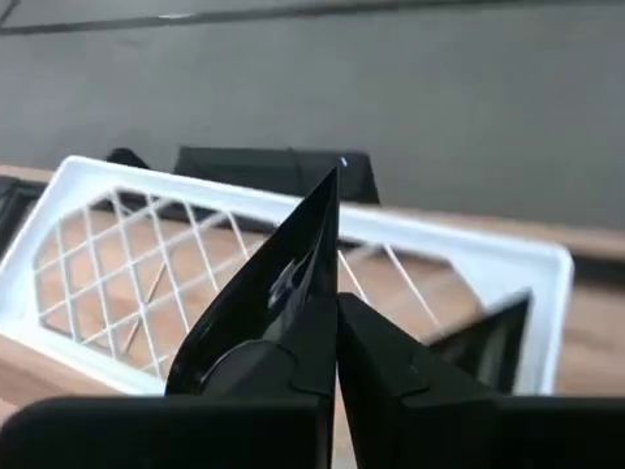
distance camera the surface at (73,171) -> roughly 31.2 centimeters
Where along the depth axis is the surface at (362,113), counting from the camera? -> roughly 147.6 centimeters
closer one? the surface at (594,306) / the surface at (518,115) -> the surface at (594,306)
How far away does the surface at (162,347) sit from the point where this was shot? -> roughly 24.7 centimeters
Seen from the camera, which is farther off, the surface at (466,332) or the surface at (18,156)? -> the surface at (18,156)
